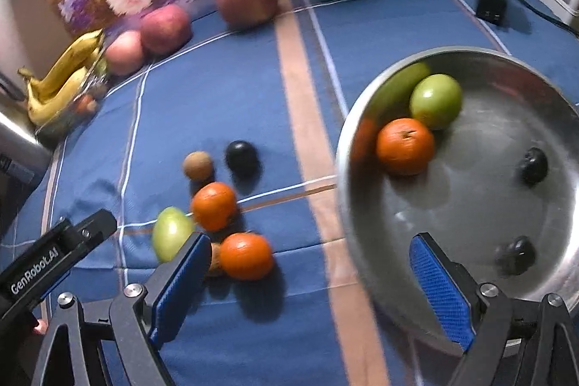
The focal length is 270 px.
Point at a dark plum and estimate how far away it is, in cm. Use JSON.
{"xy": [242, 157], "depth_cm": 19.6}
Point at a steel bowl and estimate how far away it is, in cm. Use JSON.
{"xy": [483, 203], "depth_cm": 16.3}
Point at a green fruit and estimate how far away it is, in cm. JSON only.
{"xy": [436, 101], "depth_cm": 16.6}
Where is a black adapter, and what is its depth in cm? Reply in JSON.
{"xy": [492, 4], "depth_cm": 21.0}
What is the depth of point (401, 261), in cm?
15.8
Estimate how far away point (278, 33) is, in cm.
27.6
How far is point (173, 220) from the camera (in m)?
0.176
